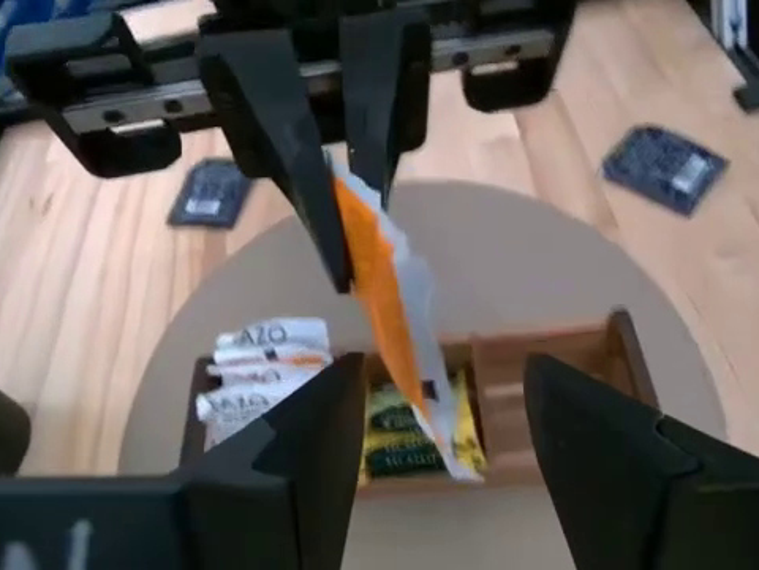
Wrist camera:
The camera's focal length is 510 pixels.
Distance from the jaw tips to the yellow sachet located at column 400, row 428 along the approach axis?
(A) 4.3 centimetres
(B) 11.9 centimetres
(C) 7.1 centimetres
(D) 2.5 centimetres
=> B
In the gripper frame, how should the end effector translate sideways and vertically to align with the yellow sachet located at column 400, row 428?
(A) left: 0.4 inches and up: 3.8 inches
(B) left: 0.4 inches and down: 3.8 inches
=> B
